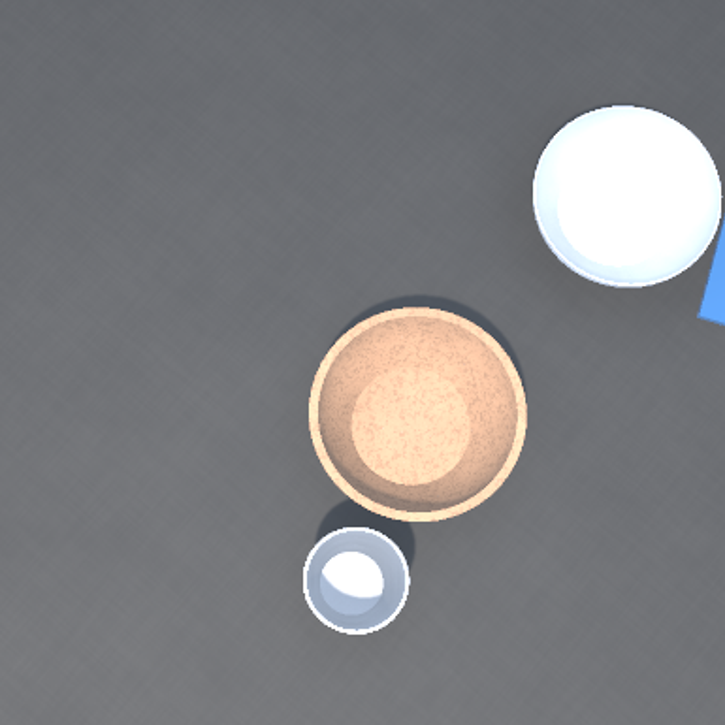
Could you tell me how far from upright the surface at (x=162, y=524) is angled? 90 deg
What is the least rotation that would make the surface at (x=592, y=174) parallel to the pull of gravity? 90 deg
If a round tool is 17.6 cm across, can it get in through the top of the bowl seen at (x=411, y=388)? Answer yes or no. no
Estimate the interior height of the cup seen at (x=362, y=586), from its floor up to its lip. 5.7 cm
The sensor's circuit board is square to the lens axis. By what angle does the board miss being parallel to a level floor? 13 deg
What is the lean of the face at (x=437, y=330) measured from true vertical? 19 deg
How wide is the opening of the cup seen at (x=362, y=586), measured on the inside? 4.9 cm
